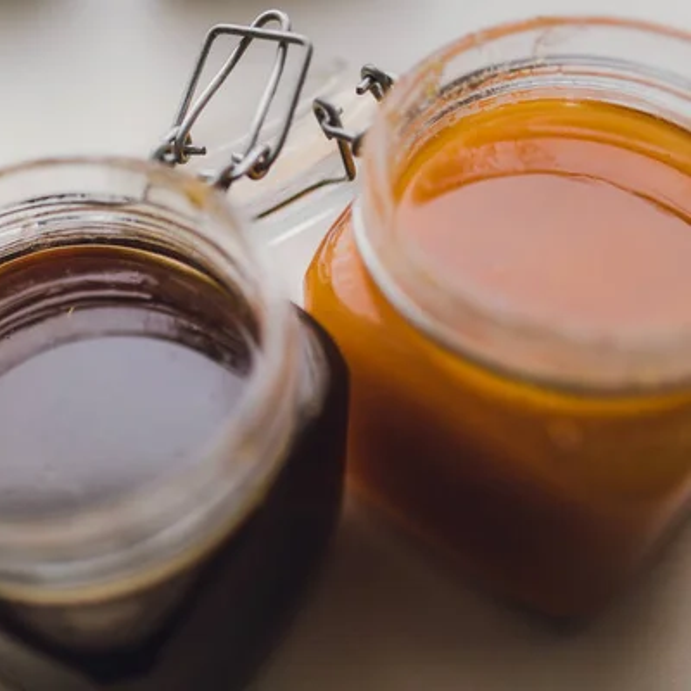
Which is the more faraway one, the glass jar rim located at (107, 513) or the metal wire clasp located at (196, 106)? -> the metal wire clasp
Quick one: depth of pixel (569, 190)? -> 36 centimeters
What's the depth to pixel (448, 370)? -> 33 centimeters
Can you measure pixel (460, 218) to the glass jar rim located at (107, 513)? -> 10 centimeters
